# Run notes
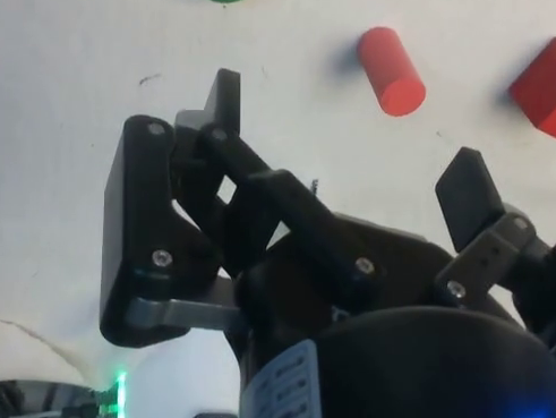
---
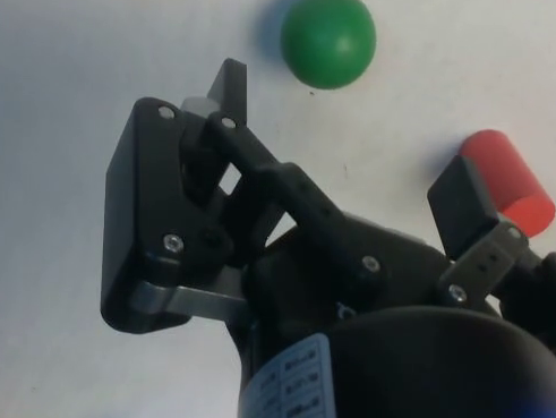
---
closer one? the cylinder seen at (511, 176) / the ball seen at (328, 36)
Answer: The ball.
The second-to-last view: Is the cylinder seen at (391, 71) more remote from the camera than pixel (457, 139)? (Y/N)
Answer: N
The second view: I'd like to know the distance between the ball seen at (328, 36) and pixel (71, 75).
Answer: I'd say 12.9 cm.
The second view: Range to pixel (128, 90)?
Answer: I'd say 34.6 cm.
